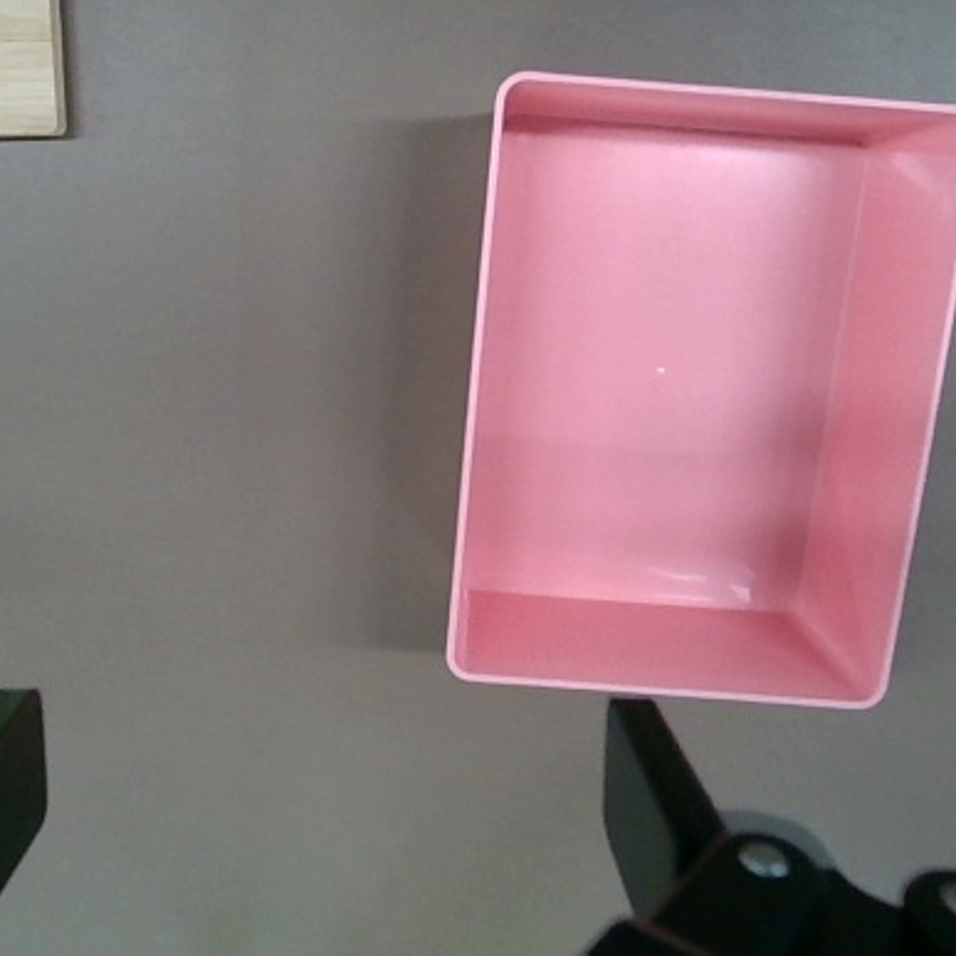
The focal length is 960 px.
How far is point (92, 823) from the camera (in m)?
0.654
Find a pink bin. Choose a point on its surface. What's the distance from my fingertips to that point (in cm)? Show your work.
Where the fingertips would meet: at (333, 715), depth ≈ 16.4 cm
Pink bin: at (722, 270), depth ≈ 58.3 cm
Ahead = object depth − fingertip depth = 58.3 − 16.4 = 41.9 cm
Right of the fingertips ≈ 21.0 cm
Down from the fingertips ≈ -11.9 cm
Distance = √(ahead² + right² + down²) = √(41.9² + 21.0² + (-11.9)²) = 48.4 cm
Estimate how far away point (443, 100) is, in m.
0.568
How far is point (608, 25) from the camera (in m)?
0.558
